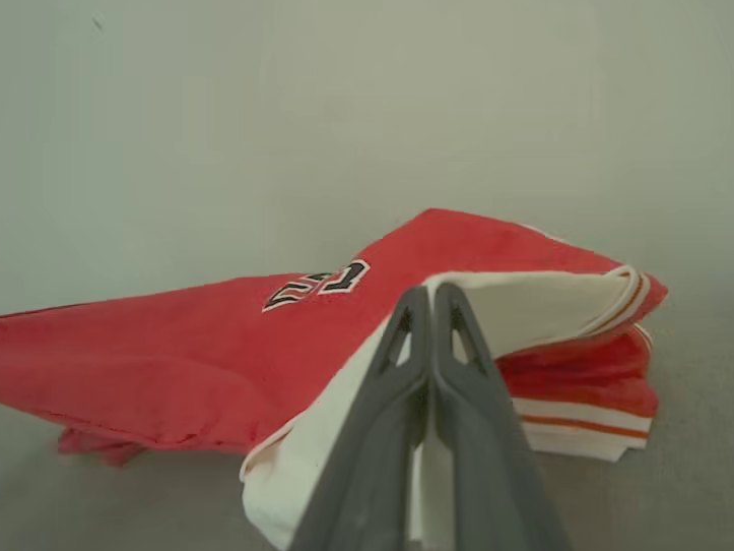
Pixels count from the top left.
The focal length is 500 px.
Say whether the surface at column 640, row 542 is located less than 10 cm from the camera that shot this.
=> No.
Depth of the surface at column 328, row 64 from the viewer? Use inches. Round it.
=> 16 in.
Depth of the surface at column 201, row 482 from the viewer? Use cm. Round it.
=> 31 cm.
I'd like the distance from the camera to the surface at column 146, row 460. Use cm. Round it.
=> 35 cm.
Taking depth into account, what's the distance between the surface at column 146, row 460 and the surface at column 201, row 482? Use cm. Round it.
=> 6 cm.
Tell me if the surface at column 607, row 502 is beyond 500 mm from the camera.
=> No.
